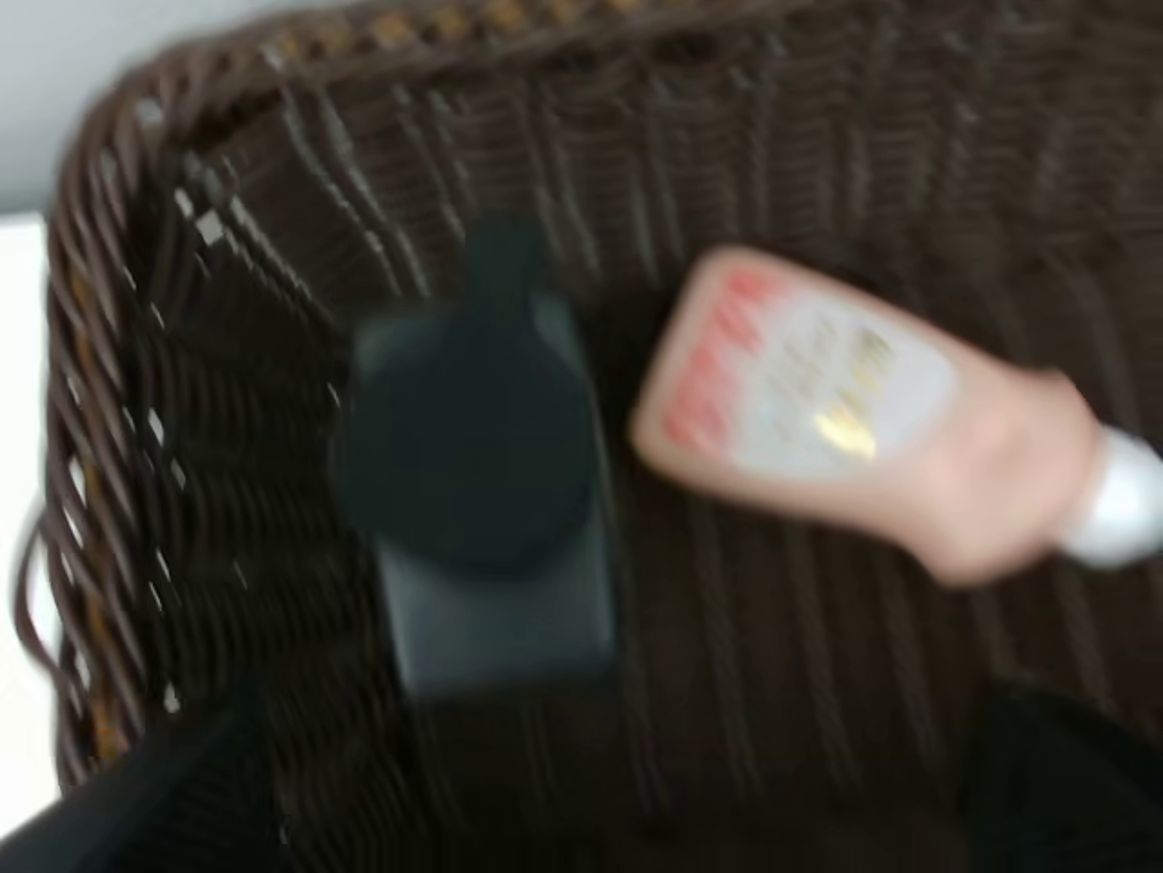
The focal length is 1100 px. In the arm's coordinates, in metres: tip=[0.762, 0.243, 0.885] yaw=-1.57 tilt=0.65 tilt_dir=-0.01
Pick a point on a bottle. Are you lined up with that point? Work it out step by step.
Bottle: at (802, 399)
Spot straight below the gripper: (603, 715)
Offset right in the image ≈ 0.037 m
Offset up in the image ≈ 0.058 m
Image right, in the arm's axes = (cos(yaw), sin(yaw)) = (cos(-1.57), sin(-1.57)) = (0.001, -1.000)
Image up, in the arm's axes = (-sin(yaw), cos(yaw)) = (1.000, 0.001)
Move = offset right * image right + offset up * image up = 0.037 * (0.001, -1.000) + 0.058 * (1.000, 0.001) = (0.058, -0.037) m
Goal = tip + move = (0.762, 0.243) + (0.058, -0.037) = (0.820, 0.206) m
Distance to move = sqrt(0.058^2 + (-0.037)^2) = 0.069 m
Lined up (within 0.02 m)? 0.069 >= 0.02, so no
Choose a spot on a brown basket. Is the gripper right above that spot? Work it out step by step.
Brown basket: at (277, 182)
Spot straight below the gripper: (603, 715)
Offset right in the image ≈ -0.060 m
Offset up in the image ≈ 0.096 m
Image right, in the arm's axes = (cos(yaw), sin(yaw)) = (cos(-1.57), sin(-1.57)) = (0.001, -1.000)
Image up, in the arm's axes = (-sin(yaw), cos(yaw)) = (1.000, 0.001)
Move = offset right * image right + offset up * image up = -0.060 * (0.001, -1.000) + 0.096 * (1.000, 0.001) = (0.096, 0.060) m
Goal = tip + move = (0.762, 0.243) + (0.096, 0.060) = (0.858, 0.303) m
Distance to move = sqrt(0.096^2 + 0.060^2) = 0.113 m
Lined up (within 0.02 m)? 0.113 >= 0.02, so no
